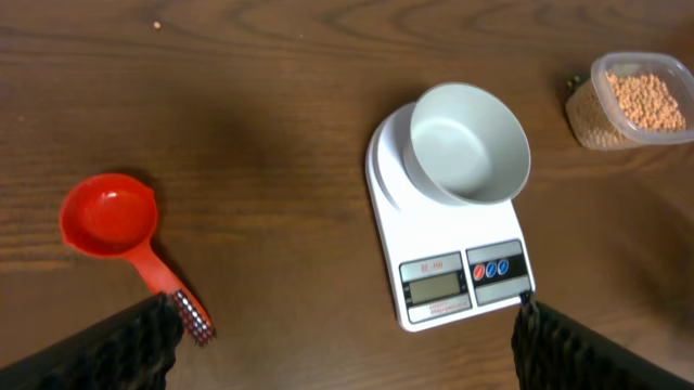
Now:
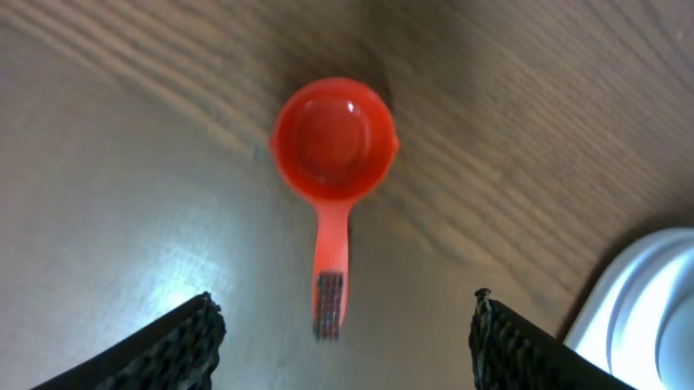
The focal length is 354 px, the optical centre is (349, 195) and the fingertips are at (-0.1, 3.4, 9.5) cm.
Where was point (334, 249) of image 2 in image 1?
[158, 276]
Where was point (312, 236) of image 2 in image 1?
[136, 275]
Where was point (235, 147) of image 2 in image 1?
[59, 266]
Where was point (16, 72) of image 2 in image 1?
out of view
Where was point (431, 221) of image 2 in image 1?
[226, 222]
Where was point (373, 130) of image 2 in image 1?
[137, 197]
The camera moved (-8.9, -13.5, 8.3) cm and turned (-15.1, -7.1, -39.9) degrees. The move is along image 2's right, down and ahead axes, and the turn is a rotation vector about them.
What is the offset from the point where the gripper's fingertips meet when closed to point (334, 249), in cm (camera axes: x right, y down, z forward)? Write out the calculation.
In image 1: (158, 276)
Lens distortion: small
Corrected for the turn = (158, 276) rotated by (15.1, 7.1, 39.9) degrees = (229, 66)
Disparity in y = 66 - 249 = -183 px
Pixels from centre = 66 - 195 = -129 px
Depth = (focal length * move down - pixels from centre * move ahead) / disparity = (354 * (-13.5) - (-129) * 8.3) / (-183) = (-4779 - (-1070.7)) / (-183) = -3708.3 / (-183) = 20.3 cm
Right of the camera = (x - centre x) * depth / focal length = (334 - 349) * 20.3 / 354 = -0.9 cm
Down from the camera = (y - centre y) * depth / focal length = (249 - 195) * 20.3 / 354 = 3.1 cm
Offset = (right, down, depth) - fingertips = (-0.9, 3.1, 20.3) - (-0.1, 3.4, 9.5) = (-0.8, -0.3, 10.8) cm
Between the fingers? no
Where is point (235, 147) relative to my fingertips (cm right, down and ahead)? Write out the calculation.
In image 1: (59, 266)
Lens distortion: small
Corrected for the turn = (59, 266) rotated by (15.1, 7.1, 39.9) degrees = (162, -4)
Disparity in y = -4 - 147 = -151 px
Pixels from centre = -4 - 195 = -199 px
Depth = (focal length * move down - pixels from centre * move ahead) / disparity = (354 * (-13.5) - (-199) * 8.3) / (-151) = (-4779 - (-1651.7)) / (-151) = -3127.3 / (-151) = 20.7 cm
Right of the camera = (x - centre x) * depth / focal length = (235 - 349) * 20.7 / 354 = -6.7 cm
Down from the camera = (y - centre y) * depth / focal length = (147 - 195) * 20.7 / 354 = -2.8 cm
Offset = (right, down, depth) - fingertips = (-6.7, -2.8, 20.7) - (-0.1, 3.4, 9.5) = (-6.6, -6.2, 11.2) cm
Between the fingers? no
